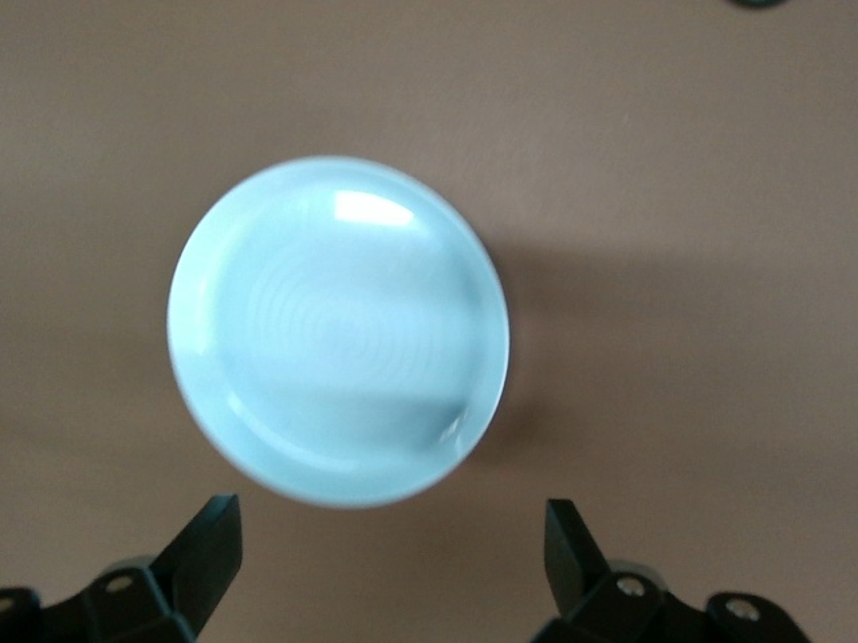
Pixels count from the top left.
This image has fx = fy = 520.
To get the tool pointing straight at the plate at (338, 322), which way do I go and by how much? -> Shift 3.9 centimetres left and 4.6 centimetres up.
how far ahead along the gripper direction is the plate -> About 12.4 centimetres along the axis.
